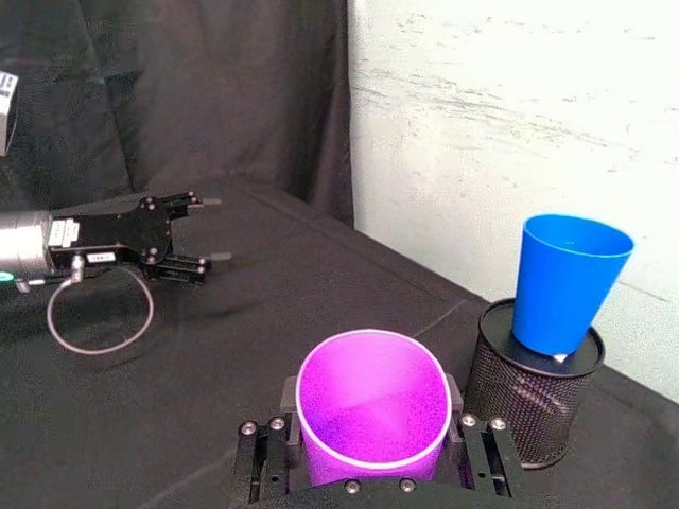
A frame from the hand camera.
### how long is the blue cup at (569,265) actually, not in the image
Looks like 9 cm.

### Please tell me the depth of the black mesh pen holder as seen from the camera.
The depth is 27 cm.

